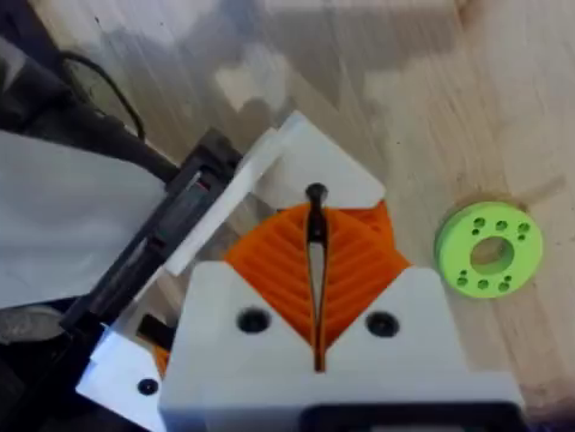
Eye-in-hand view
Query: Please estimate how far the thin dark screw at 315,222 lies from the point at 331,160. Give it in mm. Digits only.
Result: 29
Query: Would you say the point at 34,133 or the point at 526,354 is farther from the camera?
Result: point at 526,354
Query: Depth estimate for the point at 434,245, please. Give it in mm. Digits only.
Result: 384
